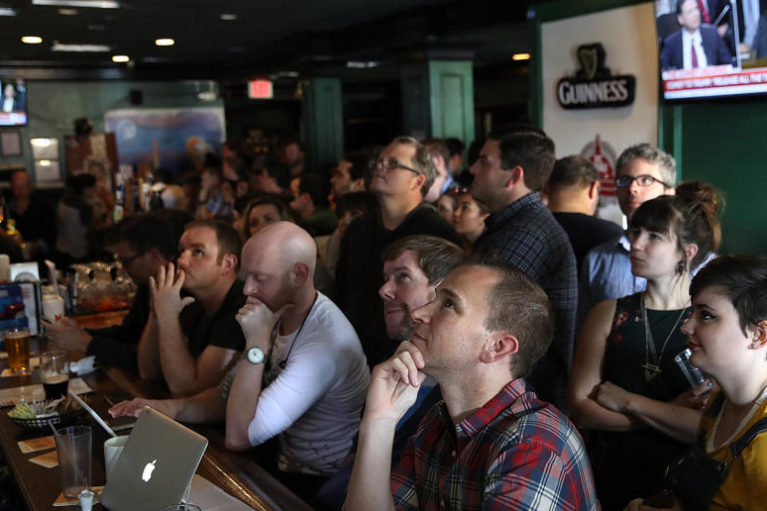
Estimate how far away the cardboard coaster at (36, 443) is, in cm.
249.8
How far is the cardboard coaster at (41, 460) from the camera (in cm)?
235.9
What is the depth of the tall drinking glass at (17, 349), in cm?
338.1
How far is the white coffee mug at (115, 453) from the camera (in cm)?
203.1
